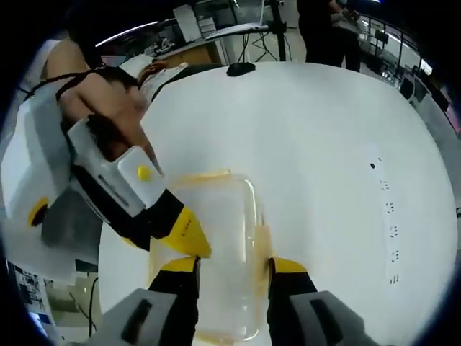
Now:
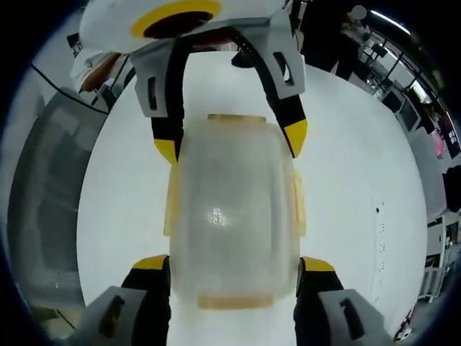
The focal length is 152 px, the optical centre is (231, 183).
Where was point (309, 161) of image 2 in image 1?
[283, 127]
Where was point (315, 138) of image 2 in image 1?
[291, 111]
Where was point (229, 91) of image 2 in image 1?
[223, 94]
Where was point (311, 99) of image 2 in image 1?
[293, 86]
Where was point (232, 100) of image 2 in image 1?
[225, 99]
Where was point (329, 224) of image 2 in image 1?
[305, 173]
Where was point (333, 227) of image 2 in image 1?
[311, 176]
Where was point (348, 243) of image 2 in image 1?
[335, 193]
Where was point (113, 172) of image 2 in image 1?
hidden
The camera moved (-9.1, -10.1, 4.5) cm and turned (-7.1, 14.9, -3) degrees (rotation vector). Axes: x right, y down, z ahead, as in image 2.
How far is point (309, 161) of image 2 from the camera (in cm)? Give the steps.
Same point in image 1: (283, 127)
Lens distortion: too large to triangulate
Depth by eye: about 22.2 cm
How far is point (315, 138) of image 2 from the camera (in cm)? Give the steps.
Same point in image 1: (291, 111)
Lens distortion: too large to triangulate
Depth by eye: about 23.9 cm
